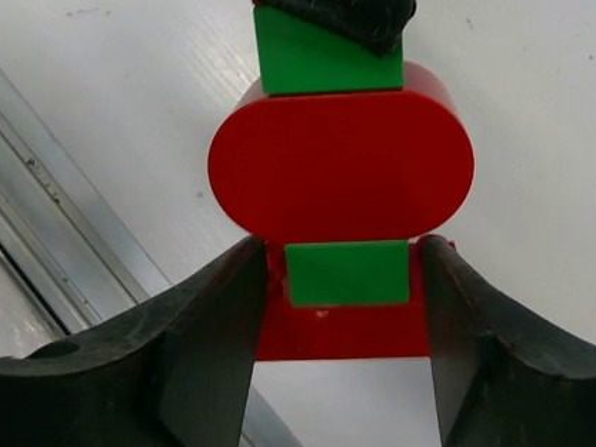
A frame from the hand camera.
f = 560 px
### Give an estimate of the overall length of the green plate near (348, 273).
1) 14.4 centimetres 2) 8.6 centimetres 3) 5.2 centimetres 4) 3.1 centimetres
4

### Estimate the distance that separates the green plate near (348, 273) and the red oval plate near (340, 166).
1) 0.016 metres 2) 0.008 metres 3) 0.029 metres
3

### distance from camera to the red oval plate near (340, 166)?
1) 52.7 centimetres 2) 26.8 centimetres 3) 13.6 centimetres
3

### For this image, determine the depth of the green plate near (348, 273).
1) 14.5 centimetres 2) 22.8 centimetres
1

